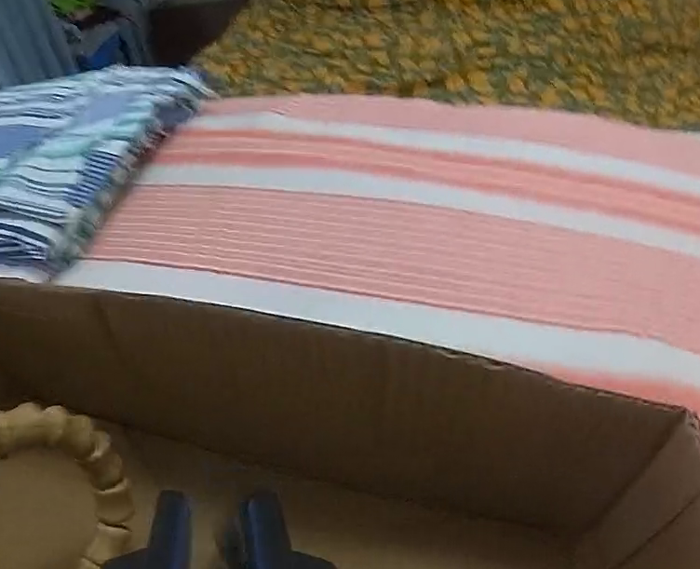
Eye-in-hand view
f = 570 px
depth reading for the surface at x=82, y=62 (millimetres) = 1668
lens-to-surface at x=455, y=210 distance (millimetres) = 365
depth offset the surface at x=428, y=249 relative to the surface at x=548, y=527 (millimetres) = 135
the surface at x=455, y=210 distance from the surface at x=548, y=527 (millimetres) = 214
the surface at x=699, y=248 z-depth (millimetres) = 336
